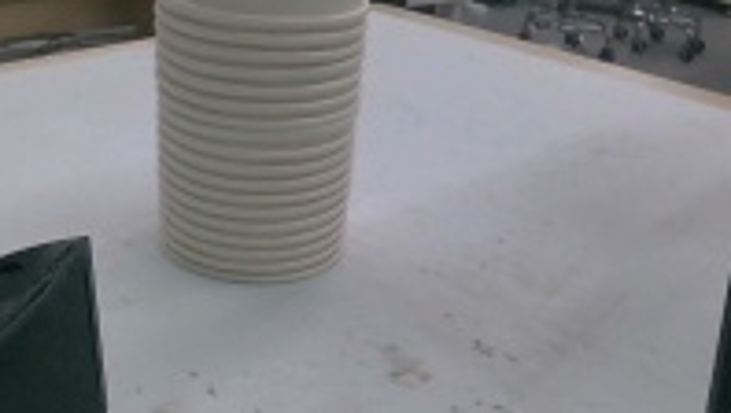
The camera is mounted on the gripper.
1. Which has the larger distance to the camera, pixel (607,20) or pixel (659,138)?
pixel (607,20)
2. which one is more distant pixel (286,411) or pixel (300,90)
pixel (300,90)
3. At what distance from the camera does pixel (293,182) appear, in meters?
0.274
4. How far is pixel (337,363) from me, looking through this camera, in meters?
0.250
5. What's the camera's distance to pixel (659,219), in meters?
0.383
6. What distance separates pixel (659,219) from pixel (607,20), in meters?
3.620
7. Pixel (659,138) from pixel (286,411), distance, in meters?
0.347
